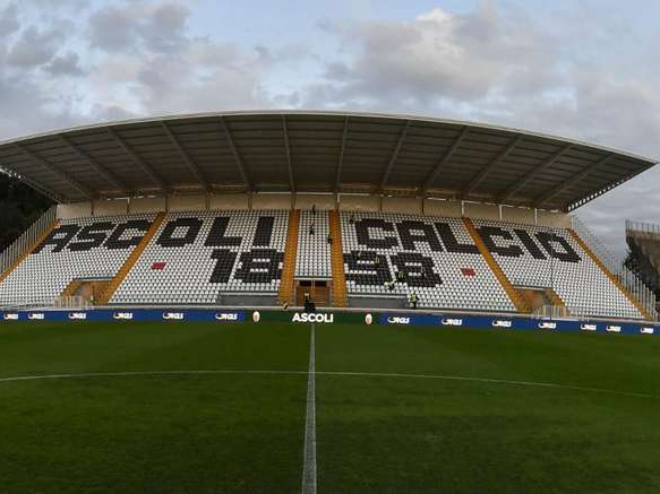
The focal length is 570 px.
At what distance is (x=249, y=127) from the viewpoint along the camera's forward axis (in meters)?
38.2

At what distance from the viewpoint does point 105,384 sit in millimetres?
9676

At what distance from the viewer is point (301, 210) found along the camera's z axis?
4781cm

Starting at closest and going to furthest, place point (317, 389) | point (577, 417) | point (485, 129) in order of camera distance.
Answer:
point (577, 417) → point (317, 389) → point (485, 129)

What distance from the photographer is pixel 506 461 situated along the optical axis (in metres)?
5.68

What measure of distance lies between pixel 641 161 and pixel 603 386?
3696 cm

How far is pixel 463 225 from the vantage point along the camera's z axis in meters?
48.2

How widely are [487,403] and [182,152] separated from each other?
3580cm

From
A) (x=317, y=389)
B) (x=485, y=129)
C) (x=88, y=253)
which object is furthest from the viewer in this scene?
(x=88, y=253)

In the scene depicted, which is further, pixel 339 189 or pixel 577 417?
pixel 339 189

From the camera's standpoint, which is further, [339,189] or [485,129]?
[339,189]

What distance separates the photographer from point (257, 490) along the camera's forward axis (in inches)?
184

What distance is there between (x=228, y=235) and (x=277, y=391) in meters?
36.4

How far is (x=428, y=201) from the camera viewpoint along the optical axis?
48.9 meters

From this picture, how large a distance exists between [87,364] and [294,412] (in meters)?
6.57

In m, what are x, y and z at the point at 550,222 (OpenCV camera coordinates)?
(20.15, -2.28, 52.05)

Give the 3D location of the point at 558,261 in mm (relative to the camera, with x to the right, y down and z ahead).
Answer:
(18378, 1179, 45831)

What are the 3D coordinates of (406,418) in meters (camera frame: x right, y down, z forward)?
(1.02, 2.28, 7.56)

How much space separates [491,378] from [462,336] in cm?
1173

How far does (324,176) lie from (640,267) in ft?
118

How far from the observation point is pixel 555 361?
50.1 feet

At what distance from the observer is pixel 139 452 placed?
568cm
